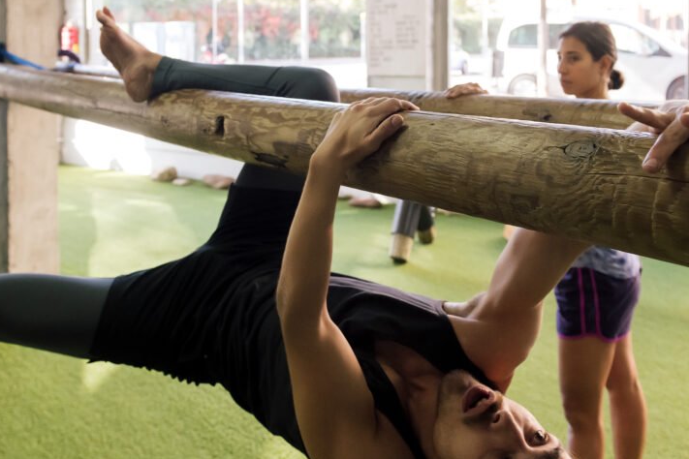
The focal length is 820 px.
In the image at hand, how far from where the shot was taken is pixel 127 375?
2.98m

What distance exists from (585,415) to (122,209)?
475 centimetres

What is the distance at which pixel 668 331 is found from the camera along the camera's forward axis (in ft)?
11.7

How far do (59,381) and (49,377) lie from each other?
63mm

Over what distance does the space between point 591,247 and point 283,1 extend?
6.18 meters

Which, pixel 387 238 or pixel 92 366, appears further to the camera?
pixel 387 238

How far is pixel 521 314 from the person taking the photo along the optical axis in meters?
1.55

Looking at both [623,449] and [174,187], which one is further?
[174,187]

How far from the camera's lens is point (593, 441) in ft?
6.72

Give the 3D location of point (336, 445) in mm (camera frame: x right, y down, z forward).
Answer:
(-11, 317, 1194)

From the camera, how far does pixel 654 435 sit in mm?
2580

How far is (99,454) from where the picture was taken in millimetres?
2363

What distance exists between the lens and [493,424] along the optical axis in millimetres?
1272

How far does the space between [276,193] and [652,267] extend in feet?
11.3

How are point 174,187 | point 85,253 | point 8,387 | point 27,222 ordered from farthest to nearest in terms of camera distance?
point 174,187
point 85,253
point 27,222
point 8,387

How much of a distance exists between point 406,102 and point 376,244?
3.88 meters

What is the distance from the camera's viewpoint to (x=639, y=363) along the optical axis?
317 centimetres

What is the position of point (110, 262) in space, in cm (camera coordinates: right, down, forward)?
(-130, 19, 454)

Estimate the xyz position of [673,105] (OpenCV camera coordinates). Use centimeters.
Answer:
(61, -23, 153)

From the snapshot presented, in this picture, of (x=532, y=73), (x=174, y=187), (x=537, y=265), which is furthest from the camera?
(x=174, y=187)

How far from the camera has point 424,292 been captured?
400 centimetres

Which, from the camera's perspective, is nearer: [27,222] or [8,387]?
[8,387]

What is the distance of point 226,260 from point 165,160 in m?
6.40
